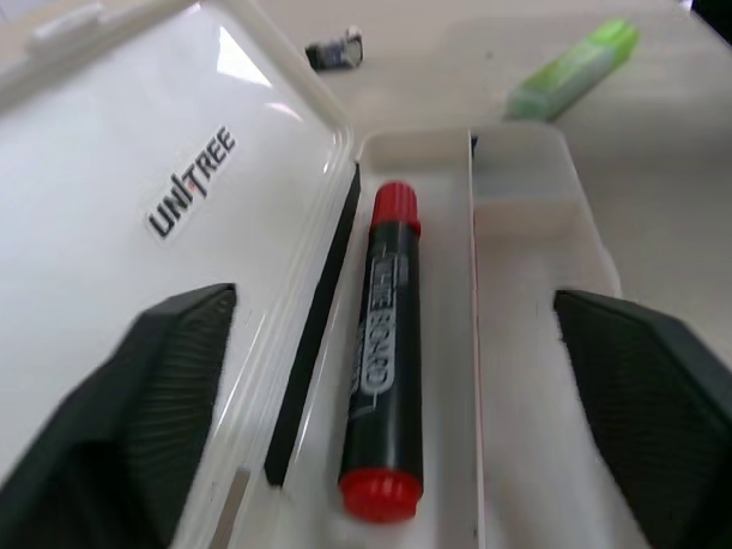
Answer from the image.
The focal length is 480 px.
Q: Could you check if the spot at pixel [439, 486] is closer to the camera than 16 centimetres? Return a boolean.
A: True
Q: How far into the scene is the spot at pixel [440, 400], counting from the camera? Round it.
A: 13 centimetres
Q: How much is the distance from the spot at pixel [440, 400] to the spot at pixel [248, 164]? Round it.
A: 9 centimetres
